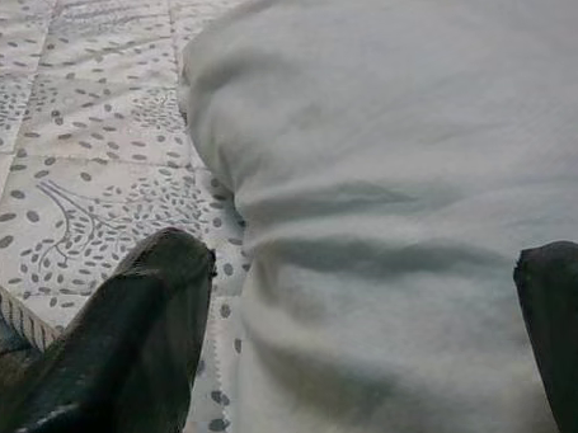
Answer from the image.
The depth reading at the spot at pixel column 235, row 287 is 11 inches.
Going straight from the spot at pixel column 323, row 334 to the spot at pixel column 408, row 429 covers 2 inches.
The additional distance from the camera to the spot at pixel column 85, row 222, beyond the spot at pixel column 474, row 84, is 4 inches.
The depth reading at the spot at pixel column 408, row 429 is 5 inches.
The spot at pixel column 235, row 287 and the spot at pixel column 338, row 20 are 6 inches apart.
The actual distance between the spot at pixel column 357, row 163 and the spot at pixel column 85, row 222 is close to 7 inches.
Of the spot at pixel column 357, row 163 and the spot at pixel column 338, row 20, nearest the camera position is the spot at pixel column 357, row 163.
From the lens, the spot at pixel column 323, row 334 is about 6 inches away.
